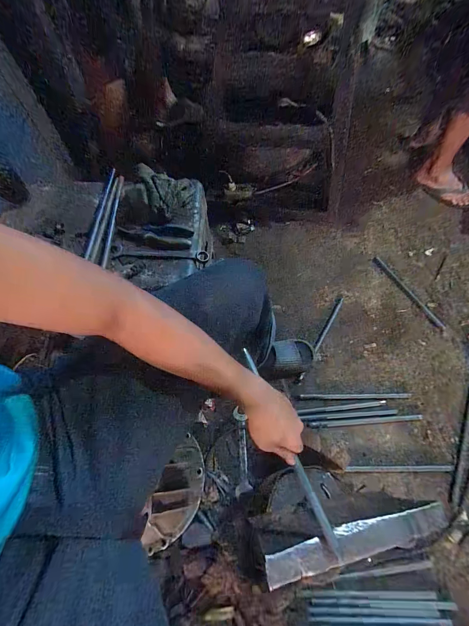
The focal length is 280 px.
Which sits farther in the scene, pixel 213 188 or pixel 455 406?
pixel 213 188

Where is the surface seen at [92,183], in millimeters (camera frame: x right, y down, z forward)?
(-368, -335, 717)

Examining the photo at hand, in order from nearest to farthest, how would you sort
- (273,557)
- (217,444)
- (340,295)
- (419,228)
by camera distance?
(273,557)
(217,444)
(340,295)
(419,228)

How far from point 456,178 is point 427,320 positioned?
0.64 meters

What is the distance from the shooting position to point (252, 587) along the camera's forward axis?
642 mm

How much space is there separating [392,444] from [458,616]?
0.37 m

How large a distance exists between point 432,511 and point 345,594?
16.06 inches

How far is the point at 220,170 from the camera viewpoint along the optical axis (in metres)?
1.04

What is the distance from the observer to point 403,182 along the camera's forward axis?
117.0 centimetres

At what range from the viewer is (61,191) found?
682 millimetres

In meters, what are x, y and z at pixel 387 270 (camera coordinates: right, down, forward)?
(0.565, -0.157, 1.022)

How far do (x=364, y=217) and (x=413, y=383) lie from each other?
63.9cm

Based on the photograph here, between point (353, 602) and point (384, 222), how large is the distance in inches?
46.24

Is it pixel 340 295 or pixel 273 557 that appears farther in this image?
pixel 340 295

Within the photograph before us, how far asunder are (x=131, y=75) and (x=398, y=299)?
983mm

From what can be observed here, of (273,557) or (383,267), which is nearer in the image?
(273,557)

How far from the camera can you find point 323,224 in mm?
1109

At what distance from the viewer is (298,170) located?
41.86 inches

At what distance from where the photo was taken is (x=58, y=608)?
12.39 inches

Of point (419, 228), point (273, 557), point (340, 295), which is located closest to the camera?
point (273, 557)

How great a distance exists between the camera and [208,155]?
968 millimetres

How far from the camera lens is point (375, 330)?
0.94 m

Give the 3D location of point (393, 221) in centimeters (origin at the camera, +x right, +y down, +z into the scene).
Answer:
(63.1, -36.5, 109.9)
